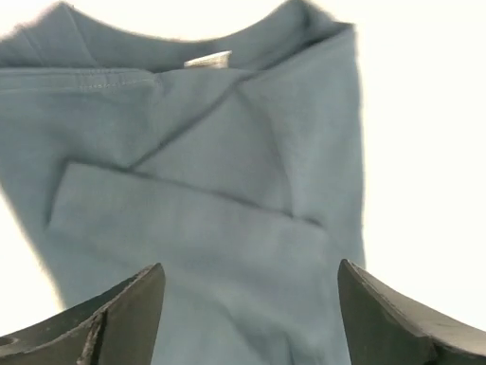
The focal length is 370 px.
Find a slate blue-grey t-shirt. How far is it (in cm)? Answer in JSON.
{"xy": [135, 160], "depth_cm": 22.1}
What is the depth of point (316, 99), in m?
0.278
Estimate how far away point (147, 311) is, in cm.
12.6
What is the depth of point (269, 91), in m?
0.257
